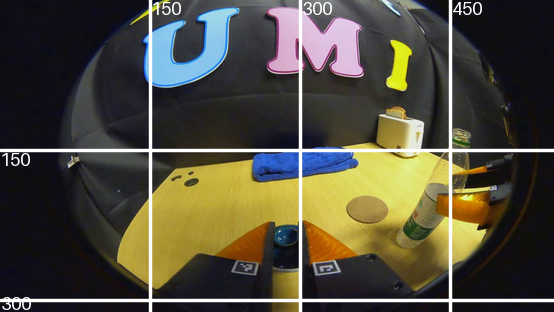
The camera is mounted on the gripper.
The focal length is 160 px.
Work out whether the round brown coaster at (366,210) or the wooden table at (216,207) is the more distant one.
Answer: The wooden table lies farther out.
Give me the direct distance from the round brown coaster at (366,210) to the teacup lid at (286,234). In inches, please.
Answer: roughly 9.9 inches
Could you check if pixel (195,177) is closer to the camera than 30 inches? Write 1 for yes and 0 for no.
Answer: 1
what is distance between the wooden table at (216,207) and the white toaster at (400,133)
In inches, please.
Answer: I get 27.1 inches.
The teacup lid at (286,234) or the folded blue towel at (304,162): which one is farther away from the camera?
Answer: The folded blue towel is further.
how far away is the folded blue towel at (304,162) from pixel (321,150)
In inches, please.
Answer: Just about 4.0 inches.
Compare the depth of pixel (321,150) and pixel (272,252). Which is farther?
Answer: Pixel (321,150), by depth.
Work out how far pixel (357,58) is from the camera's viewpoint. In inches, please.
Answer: It's roughly 15.6 inches from the lens.
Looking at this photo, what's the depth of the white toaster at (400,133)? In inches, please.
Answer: I'd estimate 18.0 inches.
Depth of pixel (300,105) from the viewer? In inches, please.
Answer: Approximately 19.6 inches.
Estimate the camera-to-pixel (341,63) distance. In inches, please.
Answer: Roughly 16.1 inches.
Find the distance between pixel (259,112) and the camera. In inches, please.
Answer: Roughly 19.3 inches from the viewpoint.
